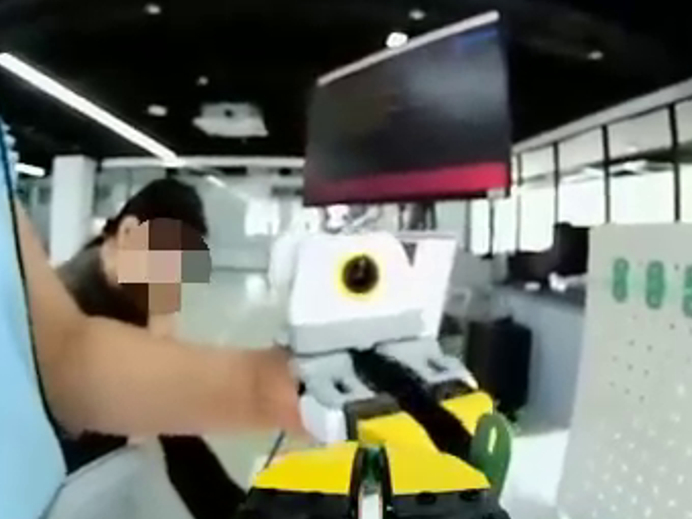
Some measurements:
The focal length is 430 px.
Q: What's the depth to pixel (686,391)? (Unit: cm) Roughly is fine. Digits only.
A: 27
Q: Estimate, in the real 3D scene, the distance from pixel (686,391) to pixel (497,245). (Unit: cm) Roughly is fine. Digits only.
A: 525
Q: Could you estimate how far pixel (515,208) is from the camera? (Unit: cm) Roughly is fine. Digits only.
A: 507
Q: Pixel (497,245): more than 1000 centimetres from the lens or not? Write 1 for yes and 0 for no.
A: 0
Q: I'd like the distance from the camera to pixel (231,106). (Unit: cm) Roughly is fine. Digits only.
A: 450
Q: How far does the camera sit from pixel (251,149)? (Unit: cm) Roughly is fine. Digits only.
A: 513
